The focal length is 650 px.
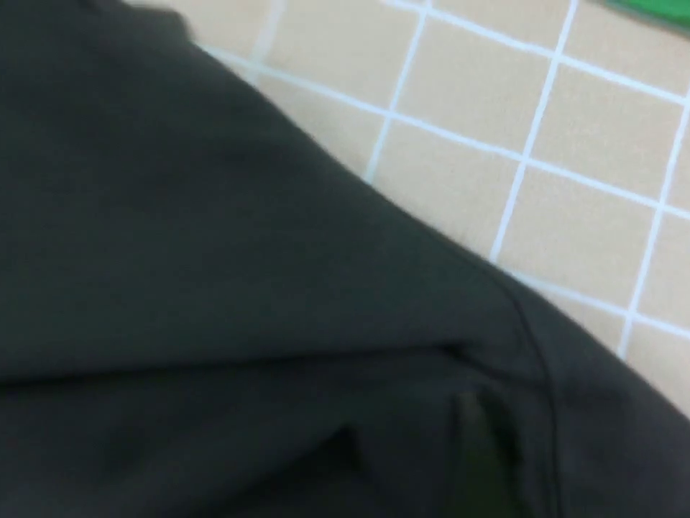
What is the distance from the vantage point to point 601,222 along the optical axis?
0.210 meters

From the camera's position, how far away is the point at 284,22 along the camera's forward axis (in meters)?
0.221

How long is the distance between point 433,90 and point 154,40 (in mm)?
93

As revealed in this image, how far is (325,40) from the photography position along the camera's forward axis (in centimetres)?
22.0

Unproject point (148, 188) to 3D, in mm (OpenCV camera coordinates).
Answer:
(-61, -22, 208)

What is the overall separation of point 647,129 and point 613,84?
1.9 cm

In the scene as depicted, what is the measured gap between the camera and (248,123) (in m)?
0.212

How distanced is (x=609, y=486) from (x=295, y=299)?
11.0cm

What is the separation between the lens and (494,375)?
19.8cm

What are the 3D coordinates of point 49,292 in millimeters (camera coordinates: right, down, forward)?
(-87, 10, 198)

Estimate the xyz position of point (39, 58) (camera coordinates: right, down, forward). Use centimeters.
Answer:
(-9.7, -6.4, 21.5)

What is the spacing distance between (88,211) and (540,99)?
150 mm

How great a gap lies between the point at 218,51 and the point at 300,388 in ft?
0.376

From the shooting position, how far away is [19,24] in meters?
0.217

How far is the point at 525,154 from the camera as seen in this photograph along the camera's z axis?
0.214 metres

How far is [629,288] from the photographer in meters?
0.206

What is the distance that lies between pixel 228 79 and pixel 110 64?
0.038 metres

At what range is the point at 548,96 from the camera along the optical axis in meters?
0.217
